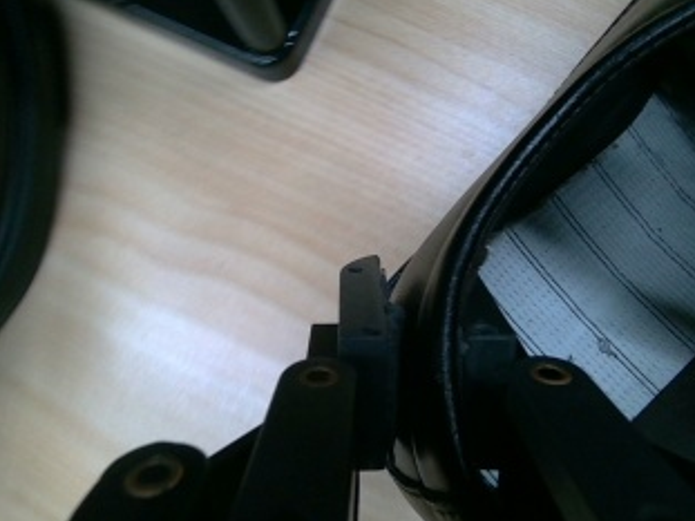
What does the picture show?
A black gripper holds the stitched edge of a black item with a pale striped lining, above a light wood-grain surface with other dark objects at the edges.
Are the camera and the surface at x=97, y=177 more than 18 in apart? Reply YES or NO.
NO
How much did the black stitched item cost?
Can't tell from the photo.
